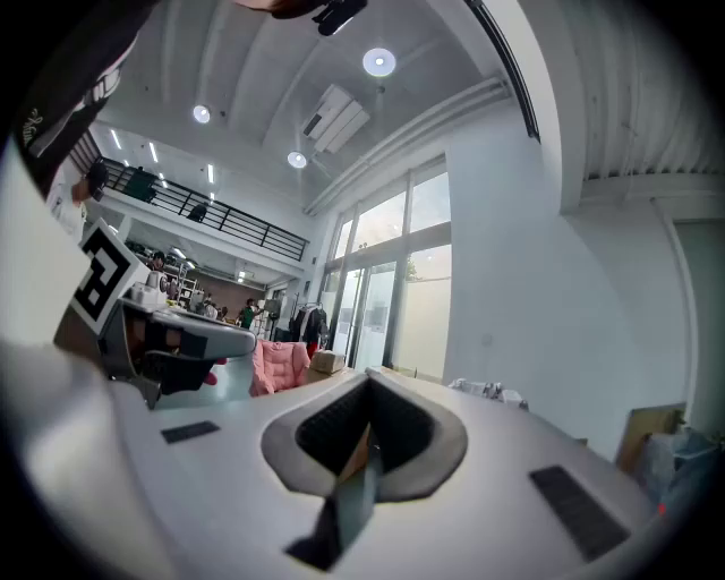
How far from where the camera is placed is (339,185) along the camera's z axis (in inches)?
168.16

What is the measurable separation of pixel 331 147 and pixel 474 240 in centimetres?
425.7

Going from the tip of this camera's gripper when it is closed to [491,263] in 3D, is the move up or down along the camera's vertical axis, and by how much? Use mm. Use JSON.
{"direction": "up", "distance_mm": 287}

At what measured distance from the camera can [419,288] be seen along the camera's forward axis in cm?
241.3

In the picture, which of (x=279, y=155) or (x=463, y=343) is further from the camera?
(x=279, y=155)

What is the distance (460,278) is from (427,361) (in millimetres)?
1080

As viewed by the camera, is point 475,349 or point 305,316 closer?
point 475,349

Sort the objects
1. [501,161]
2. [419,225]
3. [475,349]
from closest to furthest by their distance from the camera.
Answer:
[475,349] < [501,161] < [419,225]

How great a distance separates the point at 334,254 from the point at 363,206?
1.521 metres

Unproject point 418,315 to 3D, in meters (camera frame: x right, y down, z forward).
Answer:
(0.676, 0.391, 2.277)

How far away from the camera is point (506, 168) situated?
4.872ft

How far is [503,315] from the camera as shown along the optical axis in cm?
127.3

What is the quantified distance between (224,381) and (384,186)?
5029mm

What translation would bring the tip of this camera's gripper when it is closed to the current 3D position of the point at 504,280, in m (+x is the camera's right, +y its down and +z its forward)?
(1.260, -0.115, 1.233)

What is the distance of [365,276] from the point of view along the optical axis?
10.793ft

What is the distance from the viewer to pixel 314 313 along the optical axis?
10.847 ft

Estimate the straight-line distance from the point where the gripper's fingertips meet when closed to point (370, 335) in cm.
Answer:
275.6

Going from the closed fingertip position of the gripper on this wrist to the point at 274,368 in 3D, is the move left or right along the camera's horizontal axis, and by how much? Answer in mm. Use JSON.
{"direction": "left", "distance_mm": 976}

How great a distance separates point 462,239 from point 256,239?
4778mm

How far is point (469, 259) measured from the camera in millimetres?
1647

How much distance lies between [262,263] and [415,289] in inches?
160.14

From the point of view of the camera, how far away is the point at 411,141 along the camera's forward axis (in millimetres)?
2805

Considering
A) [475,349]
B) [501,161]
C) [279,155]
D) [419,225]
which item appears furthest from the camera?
[279,155]

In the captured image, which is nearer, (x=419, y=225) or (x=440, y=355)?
(x=440, y=355)

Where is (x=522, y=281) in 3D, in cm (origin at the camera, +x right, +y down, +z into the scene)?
(136.2, -4.9, 121.4)

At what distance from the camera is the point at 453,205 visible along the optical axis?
1966mm

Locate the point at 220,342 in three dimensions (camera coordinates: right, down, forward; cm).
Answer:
(-13.6, 5.1, 12.2)
